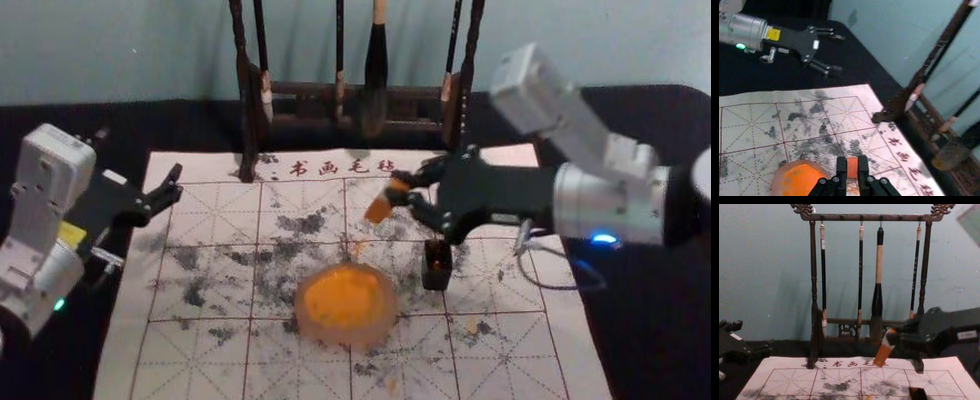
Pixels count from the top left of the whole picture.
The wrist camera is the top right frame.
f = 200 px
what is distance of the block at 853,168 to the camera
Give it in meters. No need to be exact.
0.15
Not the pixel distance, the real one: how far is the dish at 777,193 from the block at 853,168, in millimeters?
175
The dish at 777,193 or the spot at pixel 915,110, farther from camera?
spot at pixel 915,110
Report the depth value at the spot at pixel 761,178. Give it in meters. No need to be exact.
0.29
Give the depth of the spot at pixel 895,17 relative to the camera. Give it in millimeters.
576
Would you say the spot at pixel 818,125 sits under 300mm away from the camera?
no
